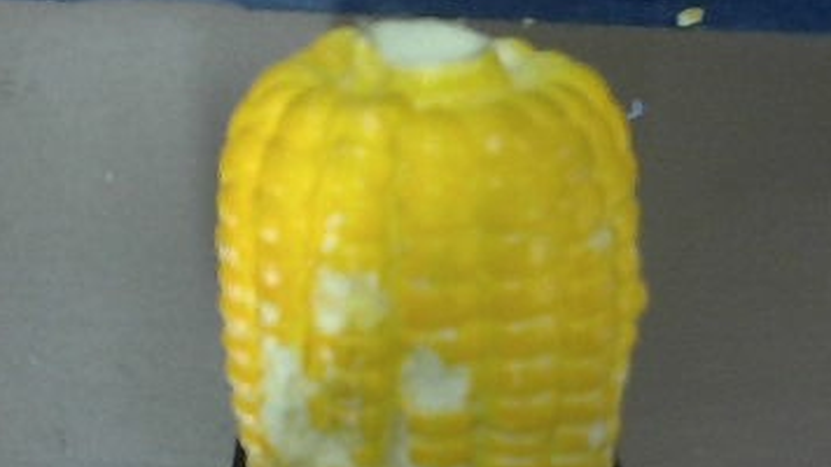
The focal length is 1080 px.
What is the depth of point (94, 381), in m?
0.194
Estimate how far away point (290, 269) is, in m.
0.116
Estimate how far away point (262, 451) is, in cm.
12.4
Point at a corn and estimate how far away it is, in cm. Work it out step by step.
Position in the image: (428, 208)
Edge pixels: (225, 342), (633, 342)
Span in pixels = 633 - 225 = 408 px
True span ≈ 4.7 cm
Distance from the camera = focal length · true span / span in pixels = 1080 · 4.7 / 408 = 12.4 cm
